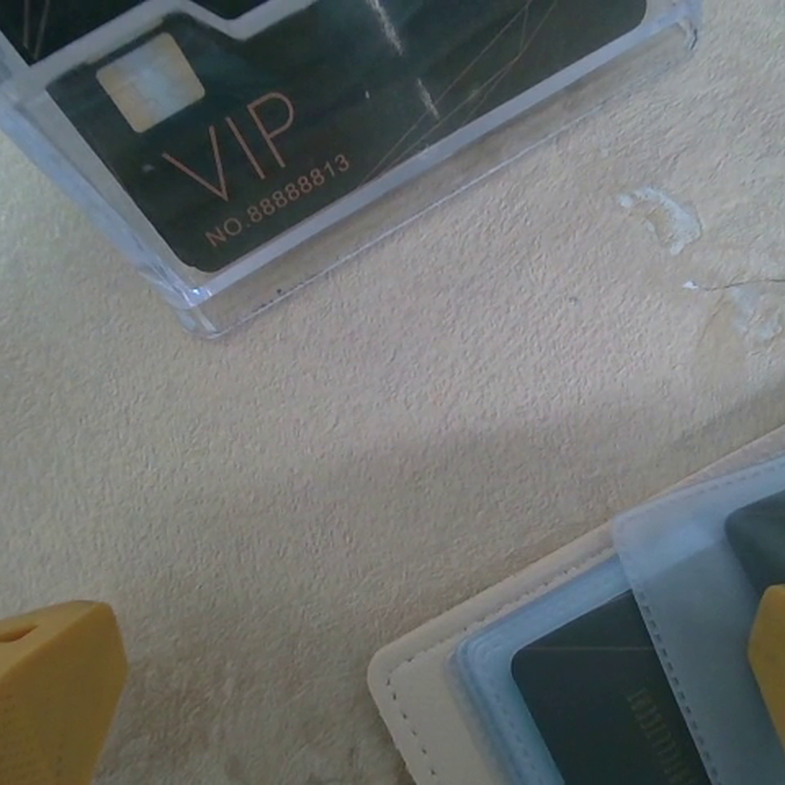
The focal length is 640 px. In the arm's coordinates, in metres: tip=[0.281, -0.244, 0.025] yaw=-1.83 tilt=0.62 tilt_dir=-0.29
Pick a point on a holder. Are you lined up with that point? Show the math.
Holder: at (450, 687)
Spot straight below the gripper: (429, 609)
Error right in the image ≈ 0.004 m
Error up in the image ≈ -0.011 m
Image right, in the arm's axes = (cos(yaw), sin(yaw)) = (cos(-1.83), sin(-1.83)) = (-0.256, -0.967)
Image up, in the arm's axes = (-sin(yaw), cos(yaw)) = (0.967, -0.256)
Move = error right × image right + error up × image up = 0.004 × (-0.256, -0.967) + (-0.011) × (0.967, -0.256) = (-0.012, -0.001) m
New position = tip + move = (0.281, -0.244) + (-0.012, -0.001) = (0.269, -0.245) m
Distance to move = √((-0.012)² + (-0.001)²) = 0.012 m
Lined up (within 0.02 m)? 0.012 < 0.02, so yes
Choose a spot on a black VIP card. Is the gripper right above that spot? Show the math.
Black VIP card: at (334, 115)
Spot straight below the gripper: (429, 609)
Error right in the image ≈ -0.014 m
Error up in the image ≈ 0.073 m
Image right, in the arm's axes = (cos(yaw), sin(yaw)) = (cos(-1.83), sin(-1.83)) = (-0.256, -0.967)
Image up, in the arm's axes = (-sin(yaw), cos(yaw)) = (0.967, -0.256)
Move = error right × image right + error up × image up = -0.014 × (-0.256, -0.967) + 0.073 × (0.967, -0.256) = (0.074, -0.005) m
New position = tip + move = (0.281, -0.244) + (0.074, -0.005) = (0.355, -0.249) m
Distance to move = √(0.074² + (-0.005)²) = 0.074 m
Lined up (within 0.02 m)? 0.074 ≥ 0.02, so no
